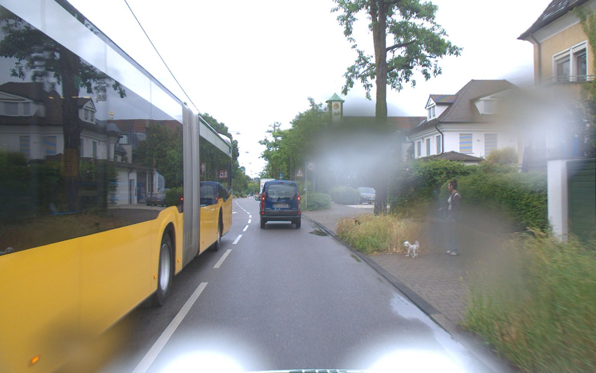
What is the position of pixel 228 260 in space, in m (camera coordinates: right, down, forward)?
(-1.63, 1.58, 10.92)

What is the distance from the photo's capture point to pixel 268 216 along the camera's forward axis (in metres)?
18.9

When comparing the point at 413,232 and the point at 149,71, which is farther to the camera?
the point at 413,232

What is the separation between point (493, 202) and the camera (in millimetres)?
13645

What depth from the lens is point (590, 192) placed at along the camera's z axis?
31.4 ft

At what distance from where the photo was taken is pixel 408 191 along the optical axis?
24.9m

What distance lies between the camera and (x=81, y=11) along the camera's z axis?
3711 millimetres

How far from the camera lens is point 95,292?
3.97 metres

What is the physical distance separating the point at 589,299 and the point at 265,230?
15.9m

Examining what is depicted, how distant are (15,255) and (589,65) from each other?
21.4 m

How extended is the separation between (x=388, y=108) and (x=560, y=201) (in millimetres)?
5689

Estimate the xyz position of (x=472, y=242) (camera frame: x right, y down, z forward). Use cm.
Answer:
(431, 144, 1272)

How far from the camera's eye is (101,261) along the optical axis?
407 cm

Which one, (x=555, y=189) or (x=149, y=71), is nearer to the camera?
(x=149, y=71)

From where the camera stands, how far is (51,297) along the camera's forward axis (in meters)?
3.18

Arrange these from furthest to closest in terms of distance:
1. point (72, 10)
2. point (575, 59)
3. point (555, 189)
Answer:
1. point (575, 59)
2. point (555, 189)
3. point (72, 10)

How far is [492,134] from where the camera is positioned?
3929 centimetres

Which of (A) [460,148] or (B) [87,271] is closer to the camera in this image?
(B) [87,271]

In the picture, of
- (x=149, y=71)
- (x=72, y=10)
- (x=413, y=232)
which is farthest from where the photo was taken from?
(x=413, y=232)

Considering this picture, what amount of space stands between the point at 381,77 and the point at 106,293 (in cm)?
1179

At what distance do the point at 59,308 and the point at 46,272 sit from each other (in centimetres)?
29

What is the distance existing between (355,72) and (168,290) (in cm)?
1143

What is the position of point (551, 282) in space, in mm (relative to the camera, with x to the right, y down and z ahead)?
(2147, 811, 4323)
